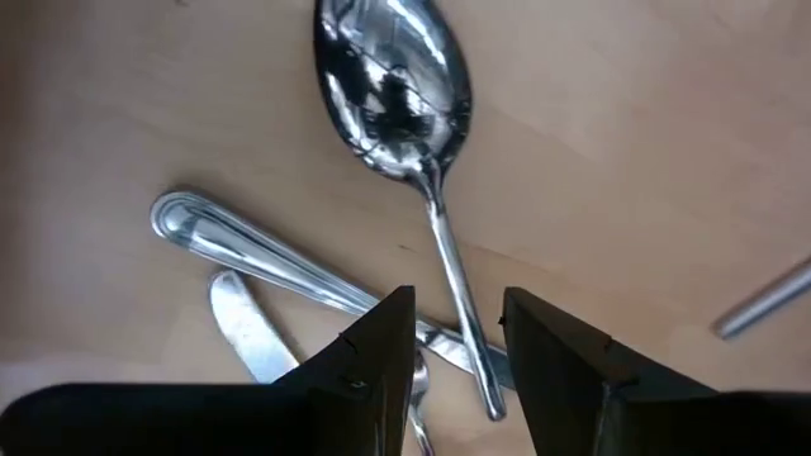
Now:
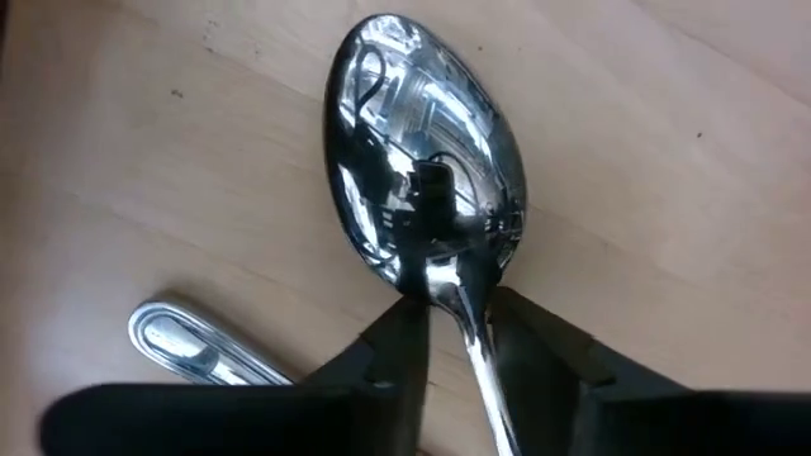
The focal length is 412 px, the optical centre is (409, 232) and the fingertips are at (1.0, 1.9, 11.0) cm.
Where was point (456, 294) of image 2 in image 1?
[420, 175]
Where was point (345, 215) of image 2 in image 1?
[333, 115]
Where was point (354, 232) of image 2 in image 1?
[341, 129]
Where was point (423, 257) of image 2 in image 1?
[394, 147]
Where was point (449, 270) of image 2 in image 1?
[414, 157]
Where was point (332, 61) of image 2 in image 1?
out of view
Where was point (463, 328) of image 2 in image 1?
[425, 201]
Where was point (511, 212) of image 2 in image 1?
[461, 112]
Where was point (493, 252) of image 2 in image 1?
[448, 143]
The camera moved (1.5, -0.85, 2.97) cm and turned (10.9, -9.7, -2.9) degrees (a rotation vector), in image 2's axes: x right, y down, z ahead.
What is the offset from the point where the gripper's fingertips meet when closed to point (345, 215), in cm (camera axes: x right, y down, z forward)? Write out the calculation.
Match in image 1: (333, 115)
Lens distortion: small
With the camera's turn undone = (333, 115) rotated by (-10.9, 9.7, 2.9) degrees = (409, 196)
Parallax in x = 409 − 345 = 64 px
Pixels from centre = 409 − 409 = 0 px
Depth = (focal length × move right − pixels from centre × move ahead) ÷ parallax = (412 × 1.5 − 0 × 2.97) ÷ 64 = (618 − 0) ÷ 64 = 618 ÷ 64 = 9.7 cm
Right of the camera = (x − centre x) × depth ÷ focal length = (345 − 409) × 9.7 ÷ 412 = -1.5 cm
Down from the camera = (y − centre y) × depth ÷ focal length = (215 − 232) × 9.7 ÷ 412 = -0.4 cm
Offset = (right, down, depth) − fingertips = (-1.5, -0.4, 9.7) − (1.0, 1.9, 11.0) = (-2.5, -2.3, -1.3) cm
Between the fingers? no
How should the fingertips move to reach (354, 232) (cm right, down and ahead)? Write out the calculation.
Match in image 1: (341, 129)
Lens distortion: small
With the camera's turn undone = (341, 129) rotated by (-10.9, 9.7, 2.9) degrees = (416, 209)
Parallax in x = 416 − 354 = 62 px
Pixels from centre = 416 − 409 = 7 px
Depth = (focal length × move right − pixels from centre × move ahead) ÷ parallax = (412 × 1.5 − 7 × 2.97) ÷ 62 = (618 − 20.79) ÷ 62 = 597.21 ÷ 62 = 9.6 cm
Right of the camera = (x − centre x) × depth ÷ focal length = (354 − 409) × 9.6 ÷ 412 = -1.3 cm
Down from the camera = (y − centre y) × depth ÷ focal length = (232 − 232) × 9.6 ÷ 412 = 0.0 cm
Offset = (right, down, depth) − fingertips = (-1.3, 0.0, 9.6) − (1.0, 1.9, 11.0) = (-2.3, -1.9, -1.4) cm
Between the fingers? no
